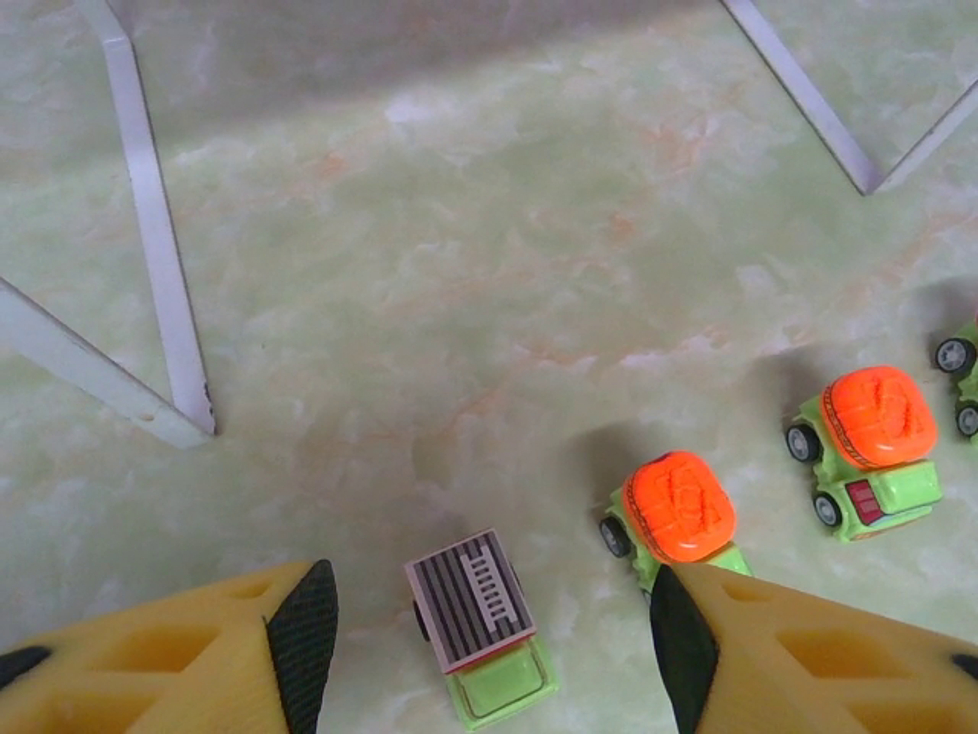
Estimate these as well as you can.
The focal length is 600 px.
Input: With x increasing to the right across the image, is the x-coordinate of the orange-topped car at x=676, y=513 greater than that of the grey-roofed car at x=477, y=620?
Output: yes
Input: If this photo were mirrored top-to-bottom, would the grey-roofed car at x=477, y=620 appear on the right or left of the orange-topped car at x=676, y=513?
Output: left
